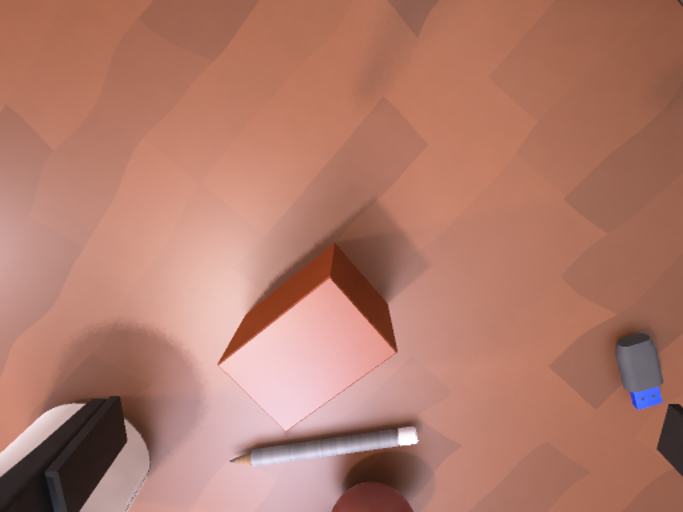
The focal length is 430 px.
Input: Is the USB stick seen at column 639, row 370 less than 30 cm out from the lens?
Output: yep
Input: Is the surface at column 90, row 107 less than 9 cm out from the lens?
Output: nope
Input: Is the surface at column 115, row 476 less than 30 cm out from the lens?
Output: yep
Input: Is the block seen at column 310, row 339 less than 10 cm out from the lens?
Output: nope
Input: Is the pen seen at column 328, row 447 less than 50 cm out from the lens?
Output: yep
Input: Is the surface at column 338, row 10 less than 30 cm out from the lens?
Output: yep
